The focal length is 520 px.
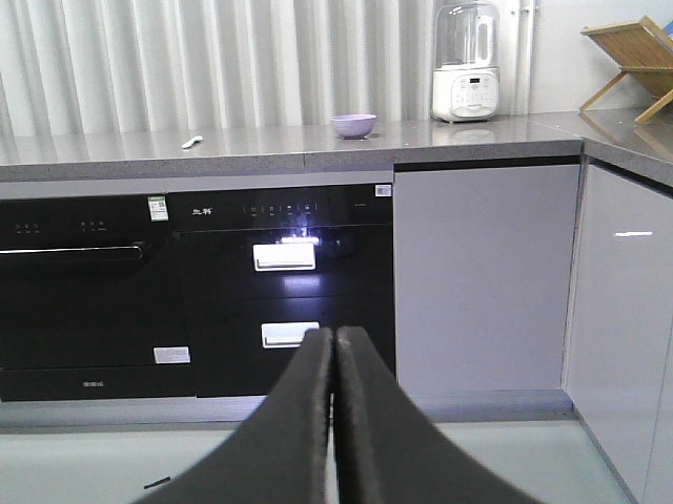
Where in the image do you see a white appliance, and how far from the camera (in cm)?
(465,79), 161.9 cm

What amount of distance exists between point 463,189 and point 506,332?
43.2 centimetres

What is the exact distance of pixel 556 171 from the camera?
4.228ft

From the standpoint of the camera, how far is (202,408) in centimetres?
155.8

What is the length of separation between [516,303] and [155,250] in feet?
3.21

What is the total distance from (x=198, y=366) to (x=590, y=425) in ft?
3.44

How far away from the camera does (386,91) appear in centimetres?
186.4

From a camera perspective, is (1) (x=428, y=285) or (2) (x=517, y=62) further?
(2) (x=517, y=62)

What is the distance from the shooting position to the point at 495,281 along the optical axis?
4.565 feet

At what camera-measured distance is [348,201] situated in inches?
52.54

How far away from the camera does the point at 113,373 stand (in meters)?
1.51

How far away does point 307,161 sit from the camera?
129.1 centimetres

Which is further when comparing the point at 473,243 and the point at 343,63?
the point at 343,63

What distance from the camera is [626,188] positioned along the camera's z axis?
3.554 ft

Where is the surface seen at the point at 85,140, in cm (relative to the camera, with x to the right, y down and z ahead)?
(-83.3, -31.7, 175.0)

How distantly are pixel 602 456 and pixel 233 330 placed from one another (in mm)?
1019

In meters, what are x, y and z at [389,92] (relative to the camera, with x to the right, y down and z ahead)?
(0.190, -0.507, 1.858)

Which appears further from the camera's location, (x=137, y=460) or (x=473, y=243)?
(x=137, y=460)

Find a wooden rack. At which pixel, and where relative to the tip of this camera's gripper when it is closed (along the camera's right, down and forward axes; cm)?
(631, 63), offset (91.4, -56.3, 151.0)
